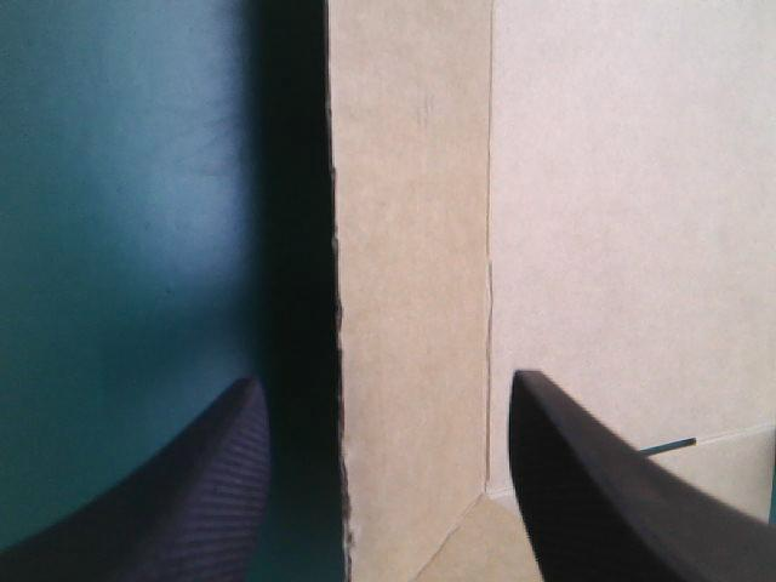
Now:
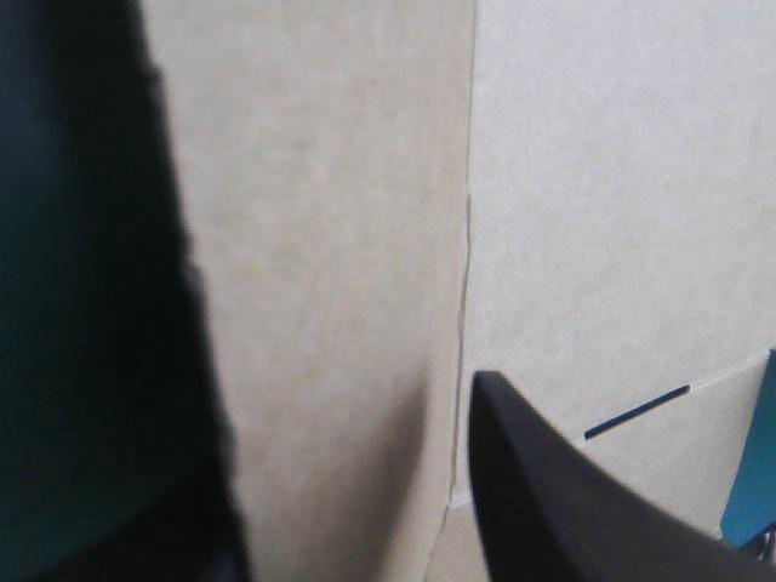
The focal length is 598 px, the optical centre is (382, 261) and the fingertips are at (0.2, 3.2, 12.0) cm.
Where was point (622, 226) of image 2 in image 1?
[612, 295]
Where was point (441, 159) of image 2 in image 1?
[466, 232]
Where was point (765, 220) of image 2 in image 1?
[747, 304]
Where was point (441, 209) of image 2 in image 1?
[467, 261]
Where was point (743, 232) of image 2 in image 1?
[727, 312]
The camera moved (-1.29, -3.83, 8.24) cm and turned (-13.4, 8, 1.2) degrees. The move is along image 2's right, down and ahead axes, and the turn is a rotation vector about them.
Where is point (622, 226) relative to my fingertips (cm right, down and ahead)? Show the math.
Match in image 1: (612, 295)
Lens distortion: small
Corrected for the turn = (612, 295) rotated by (13.4, -8, -1.2) degrees = (522, 151)
Disparity in x = 522 - 622 = -100 px
Pixels from centre = 522 - 382 = 140 px
Depth = (focal length * move right - pixels from centre * move ahead) / disparity = (598 * (-1.29) - 140 * 8.24) / (-100) = (-771.42 - 1153.6) / (-100) = -1925.02 / (-100) = 19.3 cm
Right of the camera = (x - centre x) * depth / focal length = (622 - 382) * 19.3 / 598 = 7.7 cm
Down from the camera = (y - centre y) * depth / focal length = (226 - 261) * 19.3 / 598 = -1.1 cm
From the fingertips = (right, down, depth) - fingertips = (7.7, -1.1, 19.3) - (0.2, 3.2, 12.0) = (7.5, -4.3, 7.3) cm
Between the fingers? no
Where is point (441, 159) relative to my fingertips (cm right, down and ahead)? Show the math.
Match in image 1: (466, 232)
Lens distortion: small
Corrected for the turn = (466, 232) rotated by (13.4, -8, -1.2) degrees = (381, 87)
Disparity in y = 87 - 159 = -72 px
Pixels from centre = 87 - 261 = -174 px
Depth = (focal length * move down - pixels from centre * move ahead) / disparity = (598 * (-3.83) - (-174) * 8.24) / (-72) = (-2290.34 - (-1433.76)) / (-72) = -856.58 / (-72) = 11.9 cm
Right of the camera = (x - centre x) * depth / focal length = (441 - 382) * 11.9 / 598 = 1.2 cm
Down from the camera = (y - centre y) * depth / focal length = (159 - 261) * 11.9 / 598 = -2.0 cm
From the fingertips = (right, down, depth) - fingertips = (1.2, -2.0, 11.9) - (0.2, 3.2, 12.0) = (1.0, -5.2, -0.1) cm
Between the fingers? no
